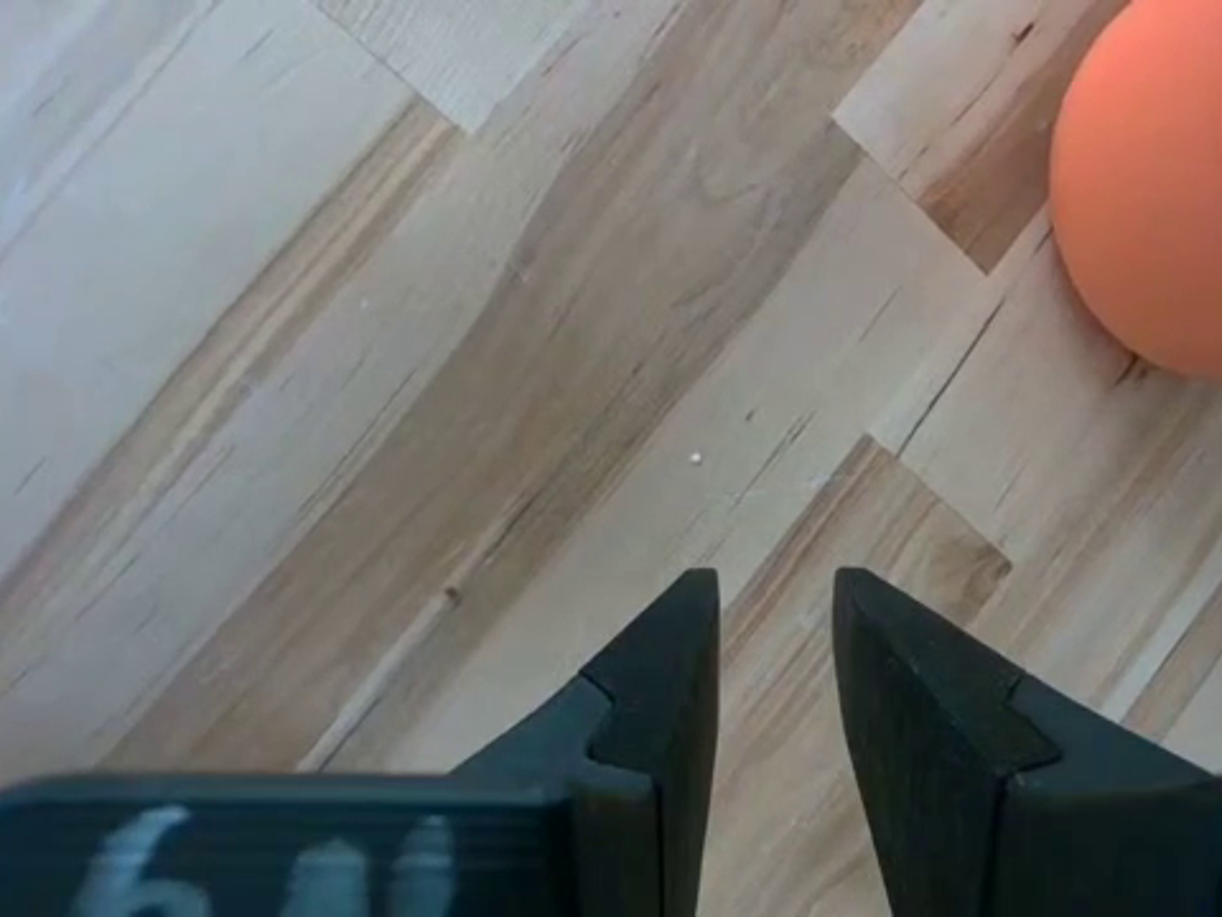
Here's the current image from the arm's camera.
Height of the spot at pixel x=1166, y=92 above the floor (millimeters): 38
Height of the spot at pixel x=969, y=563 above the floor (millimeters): 0
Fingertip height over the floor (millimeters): 47
